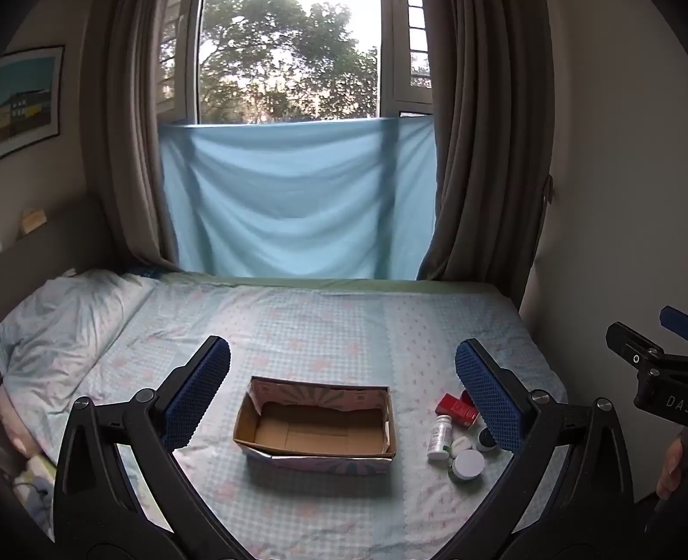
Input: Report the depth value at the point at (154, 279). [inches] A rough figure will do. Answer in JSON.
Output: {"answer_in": 41}
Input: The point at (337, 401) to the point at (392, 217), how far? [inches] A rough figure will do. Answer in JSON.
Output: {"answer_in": 31}
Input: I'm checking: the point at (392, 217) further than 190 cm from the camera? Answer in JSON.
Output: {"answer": false}
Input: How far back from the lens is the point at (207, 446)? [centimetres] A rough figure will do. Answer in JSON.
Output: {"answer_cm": 49}
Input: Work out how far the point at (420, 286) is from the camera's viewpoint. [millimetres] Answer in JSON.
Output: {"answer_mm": 1002}
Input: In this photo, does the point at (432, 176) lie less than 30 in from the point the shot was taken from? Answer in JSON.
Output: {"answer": false}
